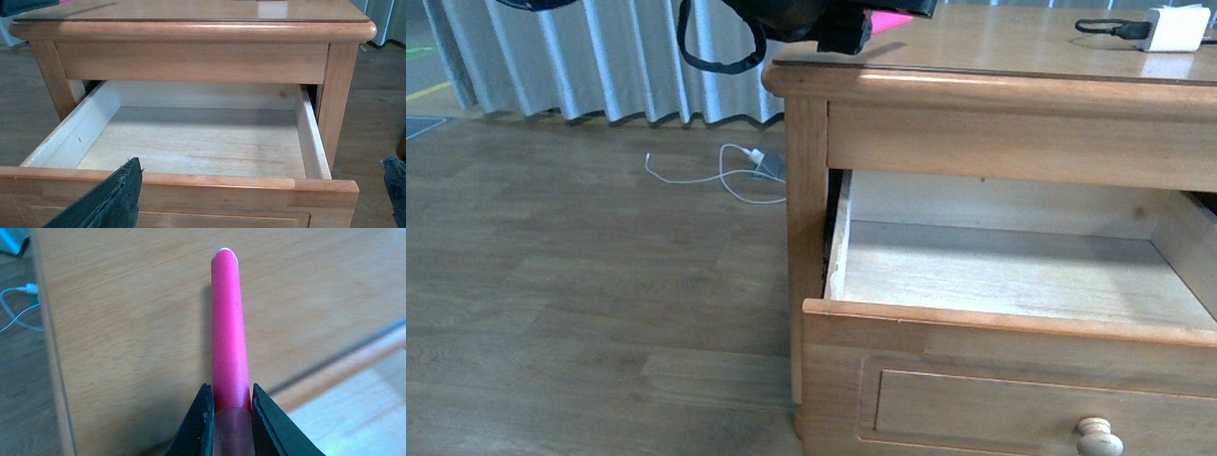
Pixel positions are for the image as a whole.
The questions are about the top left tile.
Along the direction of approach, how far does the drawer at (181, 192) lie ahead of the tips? approx. 10.9 centimeters
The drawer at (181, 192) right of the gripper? no
